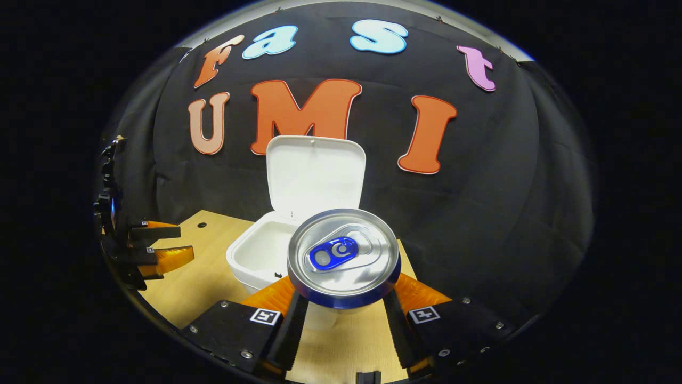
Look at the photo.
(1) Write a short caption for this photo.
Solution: Gripper holding a can near an open white bin
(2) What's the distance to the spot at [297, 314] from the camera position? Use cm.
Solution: The camera is 7.7 cm from the spot at [297, 314].
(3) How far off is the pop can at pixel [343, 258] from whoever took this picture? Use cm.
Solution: 8.7 cm, roughly.
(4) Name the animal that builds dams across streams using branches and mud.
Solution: The beaver builds dams across streams using branches and mud.
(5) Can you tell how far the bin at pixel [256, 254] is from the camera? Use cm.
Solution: It's 29.5 cm away.
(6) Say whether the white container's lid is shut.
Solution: No, it's open.
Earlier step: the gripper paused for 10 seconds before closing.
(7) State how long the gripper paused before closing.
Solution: The gripper paused for 10 seconds before closing.
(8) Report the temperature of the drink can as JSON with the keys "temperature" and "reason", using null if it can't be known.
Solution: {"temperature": null, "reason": "A photo can't show how warm or cold the can is."}
